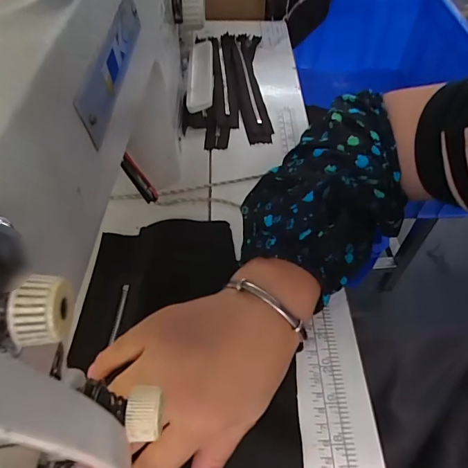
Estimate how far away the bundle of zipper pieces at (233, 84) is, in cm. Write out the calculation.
Endpoints: (226, 32), (226, 148)
Actual size: about 14.4 cm
Apparent size = 148 - 32 = 116 px
Focal length: about 400 px
Distance = focal length * actual size / apparent size = 400 * 14.4 / 116 = 49.7 cm
